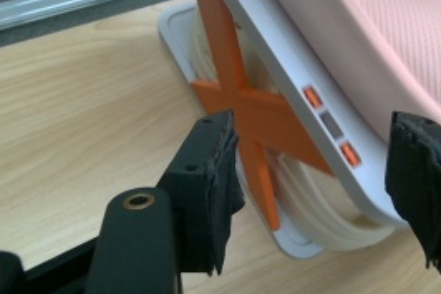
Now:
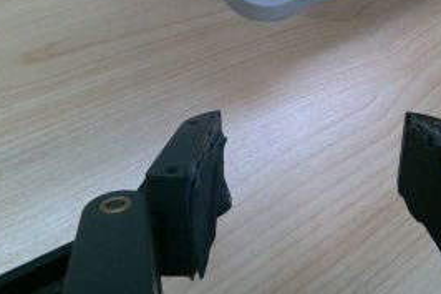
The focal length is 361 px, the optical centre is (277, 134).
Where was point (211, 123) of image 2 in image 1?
on the gripper
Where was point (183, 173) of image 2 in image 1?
on the gripper
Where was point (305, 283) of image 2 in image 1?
out of view
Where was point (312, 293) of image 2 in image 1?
out of view
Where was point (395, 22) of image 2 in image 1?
[398, 249]
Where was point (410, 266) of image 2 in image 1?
out of view
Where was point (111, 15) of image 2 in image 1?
hidden
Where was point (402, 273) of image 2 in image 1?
out of view
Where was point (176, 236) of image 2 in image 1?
on the gripper
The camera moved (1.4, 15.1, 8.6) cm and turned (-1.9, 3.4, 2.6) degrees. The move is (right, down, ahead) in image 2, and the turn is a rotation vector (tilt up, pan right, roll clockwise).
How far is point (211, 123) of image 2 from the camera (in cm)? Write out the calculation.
In image 1: it moves with the camera, so can't triangulate
Depth ≈ 9.6 cm
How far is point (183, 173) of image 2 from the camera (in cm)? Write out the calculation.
In image 1: it moves with the camera, so can't triangulate
Depth ≈ 7.2 cm
